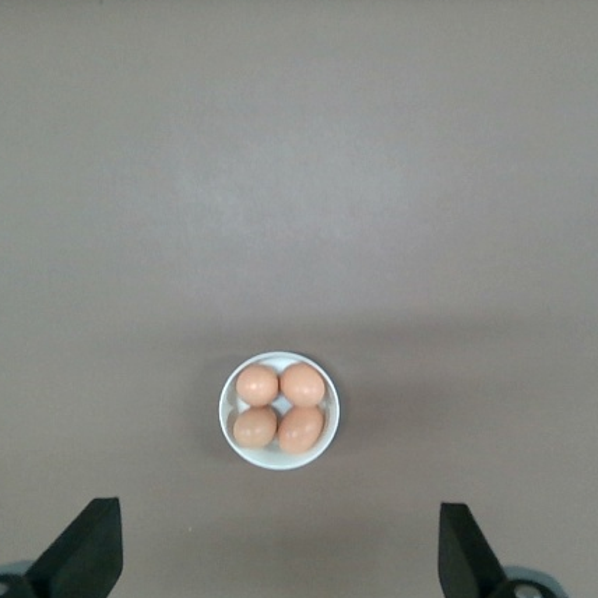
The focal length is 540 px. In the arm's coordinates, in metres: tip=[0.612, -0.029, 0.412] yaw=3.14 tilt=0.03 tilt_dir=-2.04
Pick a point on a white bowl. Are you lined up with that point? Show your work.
White bowl: at (268, 457)
Spot straight below the gripper: (301, 338)
Gap right in the picture ≈ -0.035 m
Gap up in the picture ≈ -0.116 m
Picture right, in the arm's axes = (cos(yaw), sin(yaw)) = (cos(3.14), sin(3.14)) = (-1.000, 0.002)
Picture up, in the arm's axes = (-sin(yaw), cos(yaw)) = (-0.002, -1.000)
Move = gap right × picture right + gap up × picture up = -0.035 × (-1.000, 0.002) + (-0.116) × (-0.002, -1.000) = (0.035, 0.116) m
Target = tip + move = (0.612, -0.029) + (0.035, 0.116) = (0.647, 0.087) m
Length of the move = √(0.035² + 0.116²) = 0.121 m
Lined up (within 0.02 m)? 0.121 ≥ 0.02, so no
